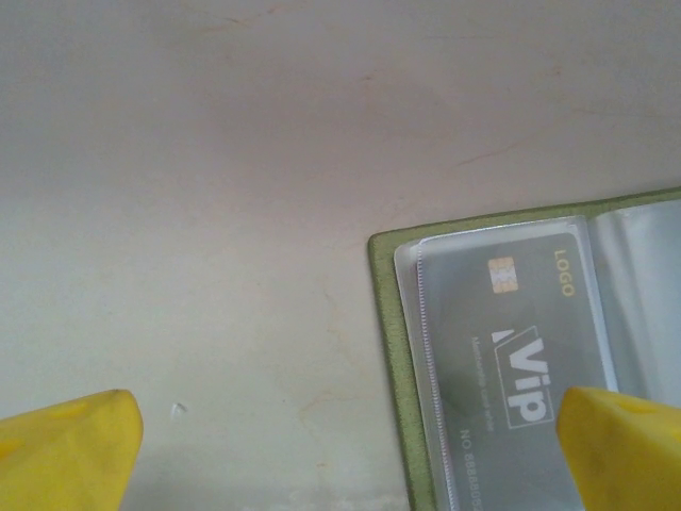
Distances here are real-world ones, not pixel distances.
distance from the point at column 22, row 344 to the point at column 203, row 78 is roughly 10.7 centimeters
The distance from the camera to the point at column 54, row 209 is 13.9 centimeters.
The distance between the lens and the point at column 12, row 138 is 14.0 centimeters.
The point at column 22, row 344 lies at roughly 13.4 centimeters from the camera.
